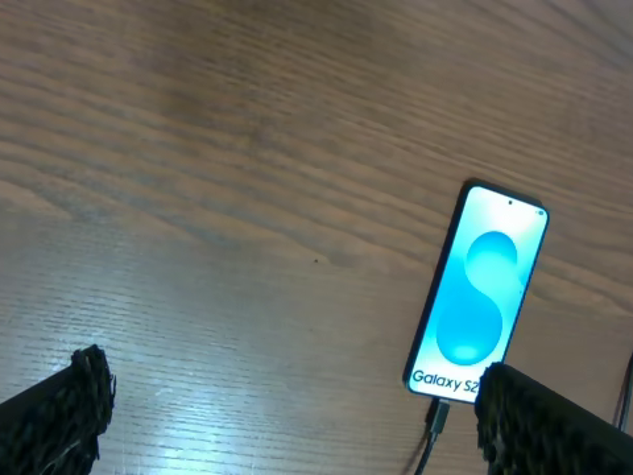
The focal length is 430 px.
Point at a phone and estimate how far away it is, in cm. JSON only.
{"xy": [500, 218], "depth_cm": 31.0}
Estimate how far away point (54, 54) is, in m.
0.234
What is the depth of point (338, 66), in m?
0.275
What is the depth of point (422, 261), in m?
0.308
